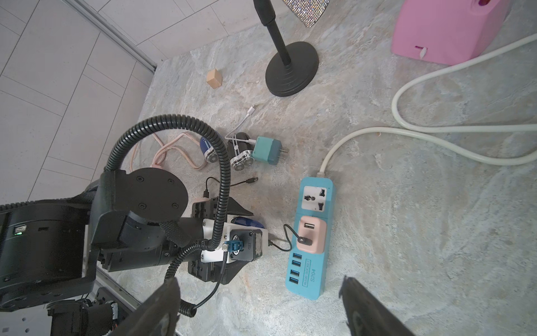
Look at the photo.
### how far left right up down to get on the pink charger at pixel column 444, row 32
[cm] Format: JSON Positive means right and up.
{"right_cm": 23.9, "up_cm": 13.7}

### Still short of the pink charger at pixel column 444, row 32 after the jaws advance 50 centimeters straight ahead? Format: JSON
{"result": false}

